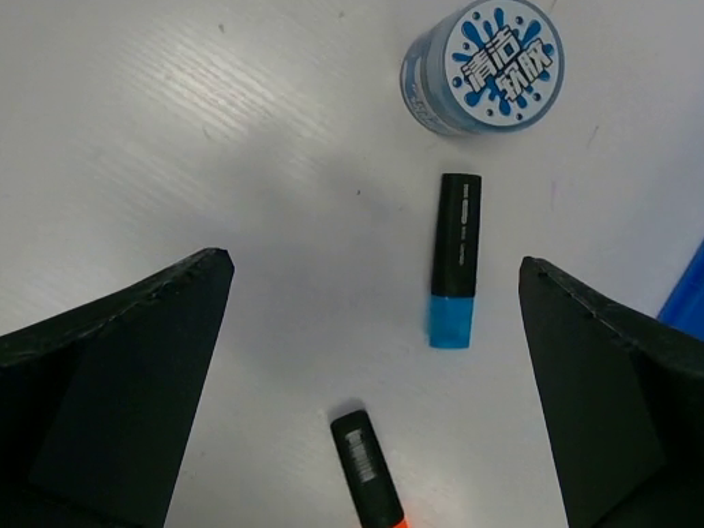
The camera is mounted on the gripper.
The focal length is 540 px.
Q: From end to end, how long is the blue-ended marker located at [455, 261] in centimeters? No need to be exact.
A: 10
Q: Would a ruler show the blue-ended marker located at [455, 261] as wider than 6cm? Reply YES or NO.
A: NO
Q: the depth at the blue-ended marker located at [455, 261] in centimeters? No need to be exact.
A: 31
